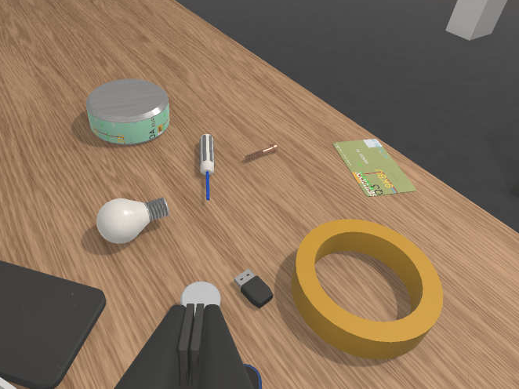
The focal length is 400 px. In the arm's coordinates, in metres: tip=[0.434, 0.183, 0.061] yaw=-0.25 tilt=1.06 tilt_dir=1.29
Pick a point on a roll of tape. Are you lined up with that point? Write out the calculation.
Roll of tape: pixel (350, 326)
Going straight down, the gripper lands: below the image
Offset right in the image: about 0.094 m
Offset up in the image: about 0.064 m
Image right, in the arm's axes = (cos(yaw), sin(yaw)) = (cos(-0.25), sin(-0.25)) = (0.969, -0.247)
Image up, in the arm's axes = (-sin(yaw), cos(yaw)) = (0.247, 0.969)
Move = offset right * image right + offset up * image up = 0.094 * (0.969, -0.247) + 0.064 * (0.247, 0.969) = (0.107, 0.039) m
New position = tip + move = (0.434, 0.183) + (0.107, 0.039) = (0.541, 0.222) m
Length of the move = sqrt(0.107^2 + 0.039^2) = 0.114 m
Lined up (within 0.02 m)? 0.114 >= 0.02, so no
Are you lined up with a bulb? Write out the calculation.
Bulb: pixel (128, 218)
Going straight down, the gripper lands: below the image
Offset right in the image: about -0.060 m
Offset up in the image: about 0.146 m
Image right, in the arm's axes = (cos(yaw), sin(yaw)) = (cos(-0.25), sin(-0.25)) = (0.969, -0.247)
Image up, in the arm's axes = (-sin(yaw), cos(yaw)) = (0.247, 0.969)
Move = offset right * image right + offset up * image up = -0.060 * (0.969, -0.247) + 0.146 * (0.247, 0.969) = (-0.022, 0.156) m
New position = tip + move = (0.434, 0.183) + (-0.022, 0.156) = (0.412, 0.339) m
Length of the move = sqrt((-0.022)^2 + 0.156^2) = 0.158 m
Lined up (within 0.02 m)? 0.158 >= 0.02, so no
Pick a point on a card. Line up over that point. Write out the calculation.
Card: pixel (373, 168)
Going straight down, the gripper lands: below the image
Offset right in the image: about 0.167 m
Offset up in the image: about 0.250 m
Image right, in the arm's axes = (cos(yaw), sin(yaw)) = (cos(-0.25), sin(-0.25)) = (0.969, -0.247)
Image up, in the arm's axes = (-sin(yaw), cos(yaw)) = (0.247, 0.969)
Move = offset right * image right + offset up * image up = 0.167 * (0.969, -0.247) + 0.250 * (0.247, 0.969) = (0.224, 0.201) m
New position = tip + move = (0.434, 0.183) + (0.224, 0.201) = (0.658, 0.384) m
Length of the move = sqrt(0.224^2 + 0.201^2) = 0.301 m
Lined up to begin with (within 0.02 m)? 0.301 >= 0.02, so no
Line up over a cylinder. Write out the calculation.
Cylinder: pixel (200, 294)
Going straight down, the gripper lands: below the image
Offset right in the image: about -0.003 m
Offset up in the image: about 0.087 m
Image right, in the arm's axes = (cos(yaw), sin(yaw)) = (cos(-0.25), sin(-0.25)) = (0.969, -0.247)
Image up, in the arm's axes = (-sin(yaw), cos(yaw)) = (0.247, 0.969)
Move = offset right * image right + offset up * image up = -0.003 * (0.969, -0.247) + 0.087 * (0.247, 0.969) = (0.019, 0.085) m
New position = tip + move = (0.434, 0.183) + (0.019, 0.085) = (0.453, 0.268) m
Length of the move = sqrt(0.019^2 + 0.085^2) = 0.087 m
Lined up to begin with (within 0.02 m)? 0.087 >= 0.02, so no
